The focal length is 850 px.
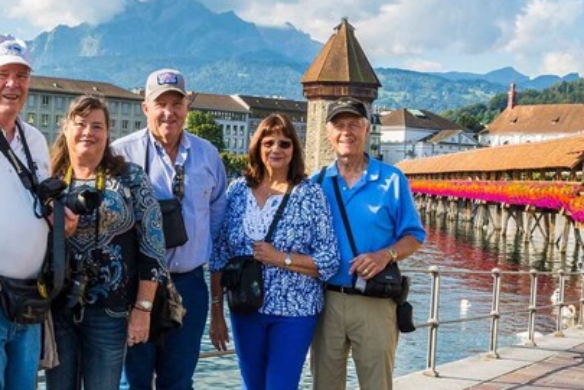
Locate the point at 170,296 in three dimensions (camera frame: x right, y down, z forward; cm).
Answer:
(-53, 45, 369)

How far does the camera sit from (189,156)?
406cm

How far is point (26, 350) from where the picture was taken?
10.5ft

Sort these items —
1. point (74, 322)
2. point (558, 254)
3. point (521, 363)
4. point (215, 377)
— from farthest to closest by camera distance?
point (558, 254)
point (215, 377)
point (521, 363)
point (74, 322)

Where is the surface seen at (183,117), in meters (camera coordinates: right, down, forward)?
(-0.51, -0.36, 3.99)

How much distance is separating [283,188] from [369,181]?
0.43m

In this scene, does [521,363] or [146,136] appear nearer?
[146,136]

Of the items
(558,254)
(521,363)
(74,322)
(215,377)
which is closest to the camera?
(74,322)

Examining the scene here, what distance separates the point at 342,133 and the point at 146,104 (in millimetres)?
935

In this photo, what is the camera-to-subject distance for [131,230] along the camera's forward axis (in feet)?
11.6

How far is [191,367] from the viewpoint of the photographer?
157 inches

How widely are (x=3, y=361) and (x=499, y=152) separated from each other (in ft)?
178

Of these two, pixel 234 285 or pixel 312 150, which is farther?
pixel 312 150

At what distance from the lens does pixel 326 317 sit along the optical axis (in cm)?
409

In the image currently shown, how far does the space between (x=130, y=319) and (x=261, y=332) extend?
2.16 feet

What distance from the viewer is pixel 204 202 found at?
4.05m

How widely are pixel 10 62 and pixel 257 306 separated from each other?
153 centimetres

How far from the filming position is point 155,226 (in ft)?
11.7

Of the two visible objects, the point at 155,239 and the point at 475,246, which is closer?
the point at 155,239

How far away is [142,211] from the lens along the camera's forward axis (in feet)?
11.6

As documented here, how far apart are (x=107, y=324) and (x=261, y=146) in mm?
1087

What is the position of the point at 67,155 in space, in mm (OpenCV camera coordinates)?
(-966, -172, 3584)

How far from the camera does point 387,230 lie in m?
4.09
